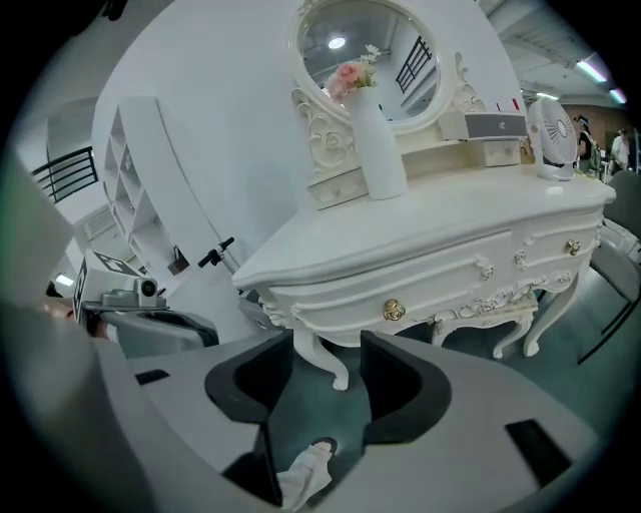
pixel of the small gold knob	[395, 309]
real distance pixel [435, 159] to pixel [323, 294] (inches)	19
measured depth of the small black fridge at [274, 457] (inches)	no small black fridge in view
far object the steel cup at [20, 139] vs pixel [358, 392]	not in frame
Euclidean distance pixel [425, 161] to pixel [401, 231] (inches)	14
